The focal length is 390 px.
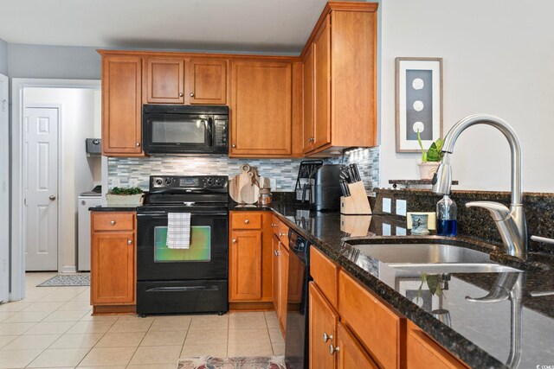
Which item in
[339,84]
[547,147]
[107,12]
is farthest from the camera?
[107,12]

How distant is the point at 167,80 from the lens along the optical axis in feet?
11.4

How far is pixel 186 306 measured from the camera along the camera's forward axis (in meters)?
3.20

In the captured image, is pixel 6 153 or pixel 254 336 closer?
pixel 254 336

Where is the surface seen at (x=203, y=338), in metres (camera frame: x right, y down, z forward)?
(-0.51, 1.07, 2.73)

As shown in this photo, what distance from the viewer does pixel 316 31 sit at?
9.44 ft

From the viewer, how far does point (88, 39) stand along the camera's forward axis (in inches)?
140

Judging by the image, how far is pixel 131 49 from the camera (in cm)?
376

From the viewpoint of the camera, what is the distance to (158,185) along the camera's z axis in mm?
3674

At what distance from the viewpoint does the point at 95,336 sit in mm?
2752

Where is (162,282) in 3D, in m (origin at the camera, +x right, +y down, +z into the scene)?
(-0.93, 0.79, 3.18)

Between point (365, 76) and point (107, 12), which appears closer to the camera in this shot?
point (365, 76)

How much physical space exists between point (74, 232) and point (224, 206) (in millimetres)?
2374

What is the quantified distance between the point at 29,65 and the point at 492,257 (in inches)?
162

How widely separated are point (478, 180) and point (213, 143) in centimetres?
213

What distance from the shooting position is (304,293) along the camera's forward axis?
1.76 m

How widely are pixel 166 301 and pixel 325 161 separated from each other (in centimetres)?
195

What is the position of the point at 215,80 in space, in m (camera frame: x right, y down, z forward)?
(-0.55, -0.93, 3.53)

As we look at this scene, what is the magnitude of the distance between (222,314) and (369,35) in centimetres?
239

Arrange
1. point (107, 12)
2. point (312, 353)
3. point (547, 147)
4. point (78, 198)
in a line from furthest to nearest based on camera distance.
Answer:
point (78, 198) > point (107, 12) > point (547, 147) > point (312, 353)

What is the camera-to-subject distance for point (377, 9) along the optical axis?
2.53 metres

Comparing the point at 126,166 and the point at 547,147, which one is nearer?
the point at 547,147

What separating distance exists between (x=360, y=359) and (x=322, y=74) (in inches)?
84.9
